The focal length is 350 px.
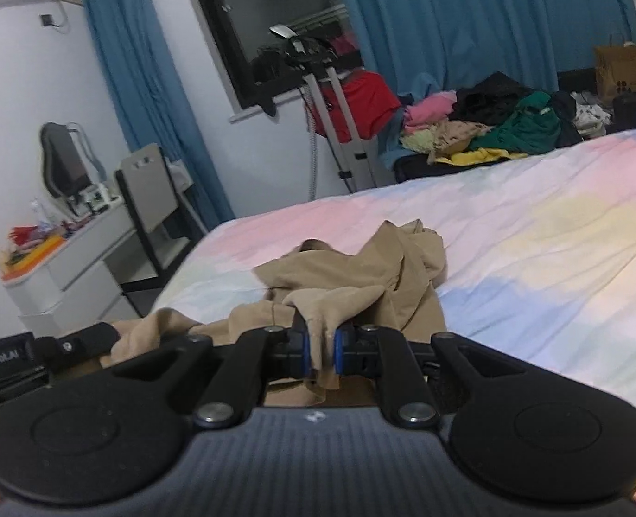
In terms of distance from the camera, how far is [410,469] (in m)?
0.047

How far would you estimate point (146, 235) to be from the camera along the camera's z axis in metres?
1.387

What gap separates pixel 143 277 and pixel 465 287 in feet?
4.929

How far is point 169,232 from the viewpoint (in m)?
2.134

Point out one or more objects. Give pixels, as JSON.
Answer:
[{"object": "paper bag", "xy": [622, 70]}]

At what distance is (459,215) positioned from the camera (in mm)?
555

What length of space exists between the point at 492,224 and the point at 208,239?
63.0 cm

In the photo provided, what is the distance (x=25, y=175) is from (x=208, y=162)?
1106 millimetres

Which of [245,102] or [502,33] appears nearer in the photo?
[502,33]

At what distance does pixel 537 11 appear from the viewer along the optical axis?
1.062 metres

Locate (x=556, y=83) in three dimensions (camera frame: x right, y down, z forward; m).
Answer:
(1.171, -0.826, 1.222)

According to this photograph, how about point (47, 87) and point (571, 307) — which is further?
point (47, 87)

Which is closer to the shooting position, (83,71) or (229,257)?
(229,257)

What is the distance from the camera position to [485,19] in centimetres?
120.0

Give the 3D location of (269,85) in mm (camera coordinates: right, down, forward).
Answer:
(-276, -967, 1749)

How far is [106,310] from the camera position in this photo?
1.226 meters

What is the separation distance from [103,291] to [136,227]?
0.317 metres

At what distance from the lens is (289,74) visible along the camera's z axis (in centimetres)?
169.9
